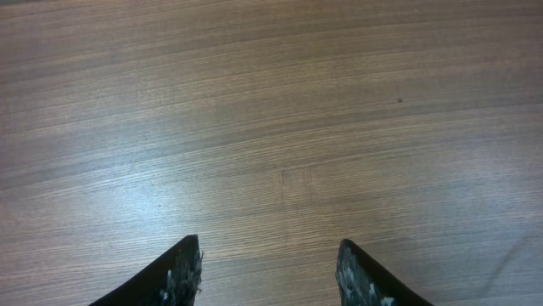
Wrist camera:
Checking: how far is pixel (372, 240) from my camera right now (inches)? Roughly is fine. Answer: approximately 13 inches
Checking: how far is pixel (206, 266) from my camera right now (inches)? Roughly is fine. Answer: approximately 13 inches
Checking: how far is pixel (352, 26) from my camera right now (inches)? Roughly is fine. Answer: approximately 15 inches
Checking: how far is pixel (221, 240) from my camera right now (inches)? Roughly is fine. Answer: approximately 13 inches
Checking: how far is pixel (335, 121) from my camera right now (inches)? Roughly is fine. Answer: approximately 14 inches
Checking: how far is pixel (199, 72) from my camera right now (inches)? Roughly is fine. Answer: approximately 15 inches
